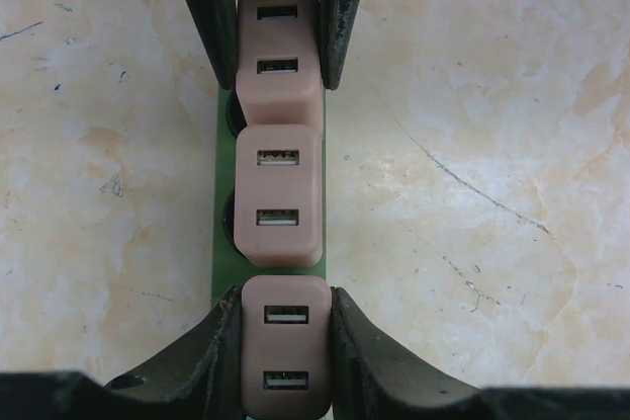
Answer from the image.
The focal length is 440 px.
- Measured only along the gripper's pointing direction, how far away from the fingertips is the green socket strip at (235, 268) (cm)? Leave out the unit.
= 1.9
- From the wrist camera, does the green socket strip at (235, 268) show up left or right of the gripper?
= left
